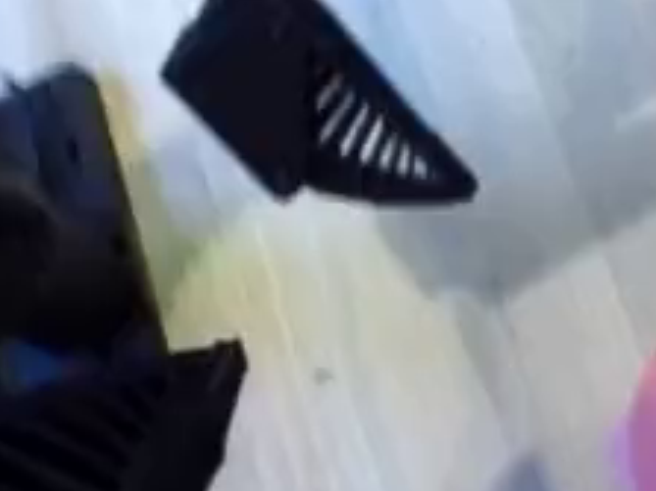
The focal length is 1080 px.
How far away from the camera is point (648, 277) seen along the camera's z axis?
41.9cm

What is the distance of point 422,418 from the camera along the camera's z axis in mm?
443

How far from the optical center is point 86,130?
0.523 m

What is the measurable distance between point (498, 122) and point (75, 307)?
19.5cm

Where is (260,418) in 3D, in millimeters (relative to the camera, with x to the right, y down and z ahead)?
(-28, 75, 471)

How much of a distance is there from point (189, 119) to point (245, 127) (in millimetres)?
204

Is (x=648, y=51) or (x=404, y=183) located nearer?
(x=404, y=183)

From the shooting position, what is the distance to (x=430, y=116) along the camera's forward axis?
469mm

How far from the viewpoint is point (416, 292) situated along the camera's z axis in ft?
1.494

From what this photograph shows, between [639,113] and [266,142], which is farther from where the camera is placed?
[639,113]

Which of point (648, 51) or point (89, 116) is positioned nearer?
point (648, 51)

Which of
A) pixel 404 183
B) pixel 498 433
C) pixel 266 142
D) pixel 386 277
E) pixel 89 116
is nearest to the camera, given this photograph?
pixel 266 142

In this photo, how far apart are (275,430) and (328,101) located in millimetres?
193

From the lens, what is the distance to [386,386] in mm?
452

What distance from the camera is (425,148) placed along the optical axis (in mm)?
336

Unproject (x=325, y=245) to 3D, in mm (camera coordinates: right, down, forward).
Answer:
(0, 0, 476)

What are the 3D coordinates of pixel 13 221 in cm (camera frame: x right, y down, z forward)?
(-10.9, -0.8, 39.9)

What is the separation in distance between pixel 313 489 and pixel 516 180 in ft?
0.511

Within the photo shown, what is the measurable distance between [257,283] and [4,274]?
0.115 meters

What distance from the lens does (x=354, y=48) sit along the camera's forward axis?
31.8 centimetres

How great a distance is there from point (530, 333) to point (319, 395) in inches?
3.75

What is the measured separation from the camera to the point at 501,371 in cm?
43.4

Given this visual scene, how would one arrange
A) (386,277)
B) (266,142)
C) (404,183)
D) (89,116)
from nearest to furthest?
(266,142) < (404,183) < (386,277) < (89,116)
